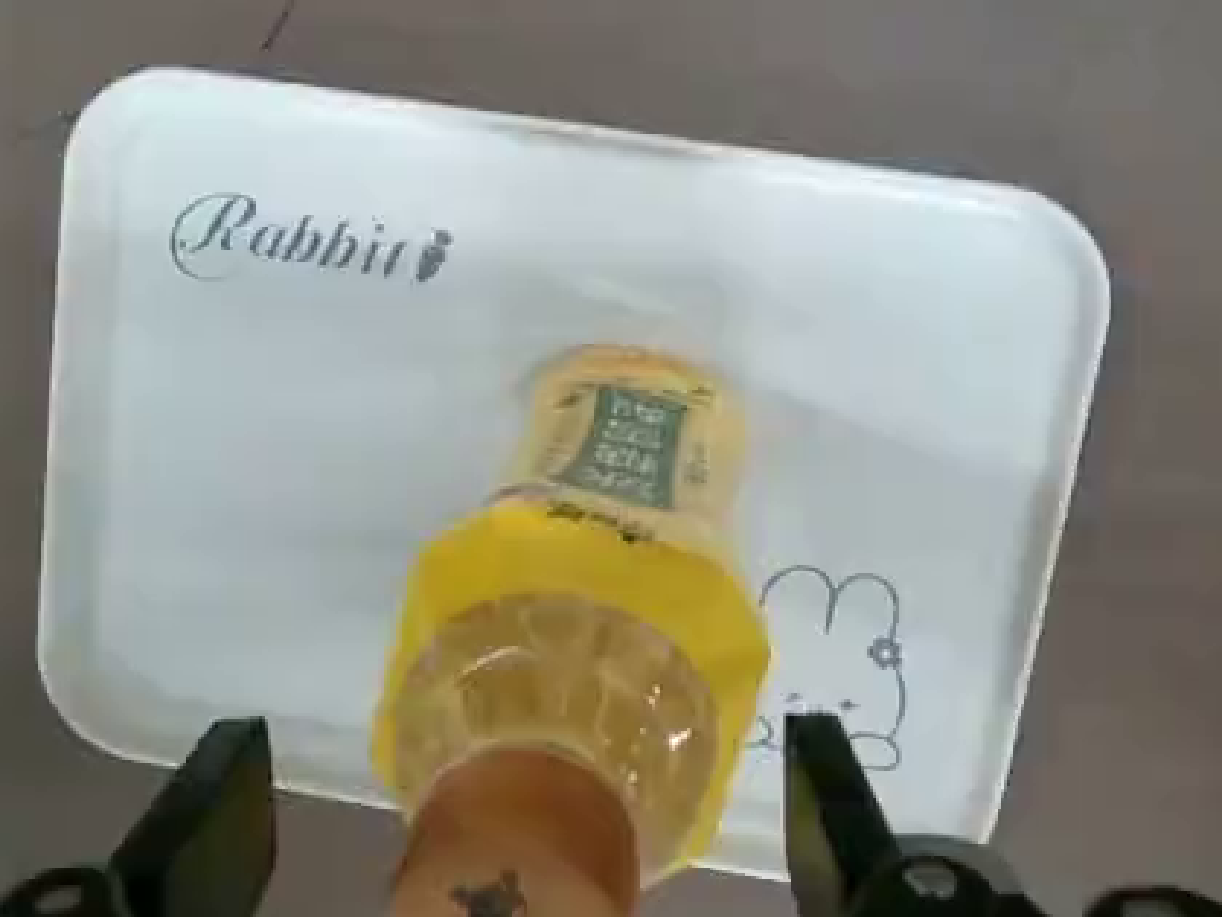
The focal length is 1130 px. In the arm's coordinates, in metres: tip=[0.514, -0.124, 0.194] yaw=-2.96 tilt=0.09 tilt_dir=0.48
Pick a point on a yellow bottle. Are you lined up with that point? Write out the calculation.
Yellow bottle: at (577, 665)
Where the gripper would land: (535, 743)
Offset right in the picture ≈ 0.005 m
Offset up in the picture ≈ 0.009 m
Picture right, in the arm's axes = (cos(yaw), sin(yaw)) = (cos(-2.96), sin(-2.96)) = (-0.984, -0.181)
Picture up, in the arm's axes = (-sin(yaw), cos(yaw)) = (0.181, -0.984)
Move = offset right × picture right + offset up × picture up = 0.005 × (-0.984, -0.181) + 0.009 × (0.181, -0.984) = (-0.003, -0.010) m
New position = tip + move = (0.514, -0.124) + (-0.003, -0.010) = (0.511, -0.134) m
Length of the move = √((-0.003)² + (-0.010)²) = 0.010 m
Lined up (within 0.02 m)? 0.010 < 0.02, so yes
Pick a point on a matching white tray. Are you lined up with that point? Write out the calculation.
Matching white tray: at (318, 283)
Where the gripper would land: (535, 743)
Offset right in the picture ≈ -0.094 m
Offset up in the picture ≈ 0.048 m
Picture right, in the arm's axes = (cos(yaw), sin(yaw)) = (cos(-2.96), sin(-2.96)) = (-0.984, -0.181)
Picture up, in the arm's axes = (-sin(yaw), cos(yaw)) = (0.181, -0.984)
Move = offset right × picture right + offset up × picture up = -0.094 × (-0.984, -0.181) + 0.048 × (0.181, -0.984) = (0.101, -0.030) m
New position = tip + move = (0.514, -0.124) + (0.101, -0.030) = (0.615, -0.154) m
Length of the move = √(0.101² + (-0.030)²) = 0.105 m
Lined up (within 0.02 m)? 0.105 ≥ 0.02, so no
